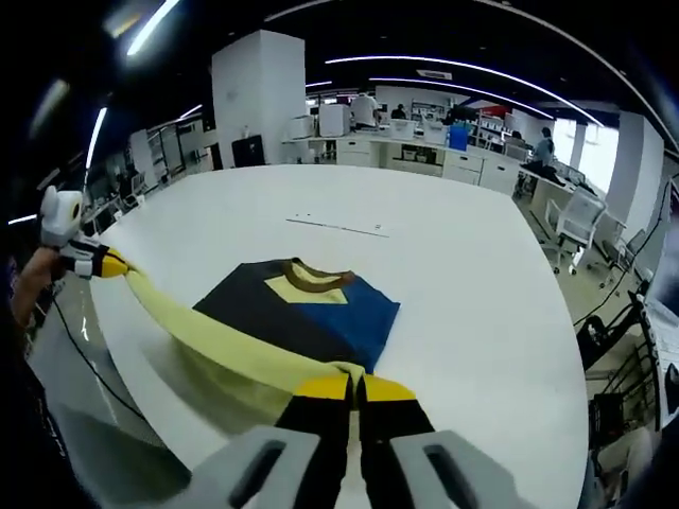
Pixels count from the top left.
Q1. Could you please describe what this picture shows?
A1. In an office-like room, two grippers stretch yellow fabric beside a dark, blue and yellow garment on a large white table.

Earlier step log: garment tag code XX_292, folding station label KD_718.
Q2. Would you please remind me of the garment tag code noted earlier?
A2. The garment tag code was XX_292.

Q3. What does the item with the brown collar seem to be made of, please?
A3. Soft fabric

Q4. What distance is the garment at [308, 302] from the camera at? A rough figure will do. Reply in plain English.
A4. About 0.35 metres from the camera.

Q5. Determine the additional camera distance of the tabletop at [467, 276] over the surface at [497, 389]. A rough figure will do. Reply in plain English.
A5. That's about 0.18 metres.

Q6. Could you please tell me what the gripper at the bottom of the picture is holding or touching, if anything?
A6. It is holding the edge of a piece of yellow fabric.

Q7. Compute the norm of the vector from the surface at [347, 147] to the tabletop at [467, 276]. A rough figure will do. Reply in plain English.
A7. Looks like 2.23 metres.

